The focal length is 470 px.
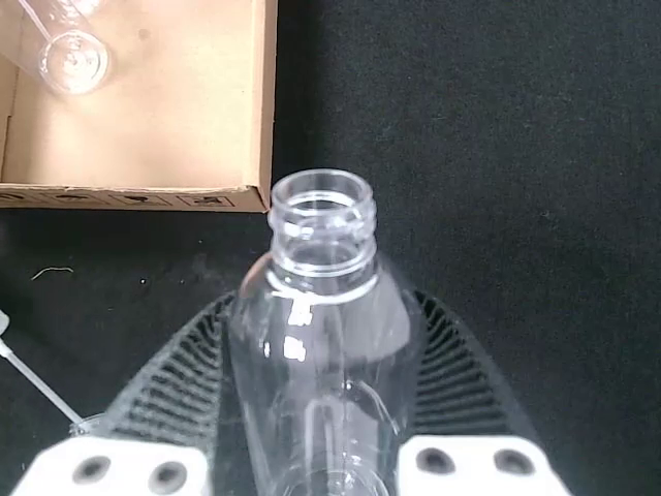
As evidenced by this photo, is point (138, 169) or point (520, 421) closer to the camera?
point (520, 421)

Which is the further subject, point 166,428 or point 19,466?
point 19,466

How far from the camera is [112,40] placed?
0.906 feet

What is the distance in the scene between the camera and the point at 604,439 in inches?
9.28

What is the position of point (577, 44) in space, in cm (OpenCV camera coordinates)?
(14.4, -11.3, 26.8)

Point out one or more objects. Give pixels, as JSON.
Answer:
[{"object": "open bottle", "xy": [321, 238]}]

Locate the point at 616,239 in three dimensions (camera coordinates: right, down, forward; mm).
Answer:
(155, -2, 250)

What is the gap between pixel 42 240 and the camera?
25.7 cm

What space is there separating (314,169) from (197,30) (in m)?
0.11

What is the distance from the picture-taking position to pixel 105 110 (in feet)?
0.88

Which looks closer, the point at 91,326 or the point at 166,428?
the point at 166,428

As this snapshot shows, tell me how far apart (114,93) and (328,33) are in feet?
0.42

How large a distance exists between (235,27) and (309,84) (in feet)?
0.19

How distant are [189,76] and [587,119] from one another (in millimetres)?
225

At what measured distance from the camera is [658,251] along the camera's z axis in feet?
0.82

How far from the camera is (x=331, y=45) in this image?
0.886ft

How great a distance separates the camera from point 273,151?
0.26 meters

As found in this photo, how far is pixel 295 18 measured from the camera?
273 mm
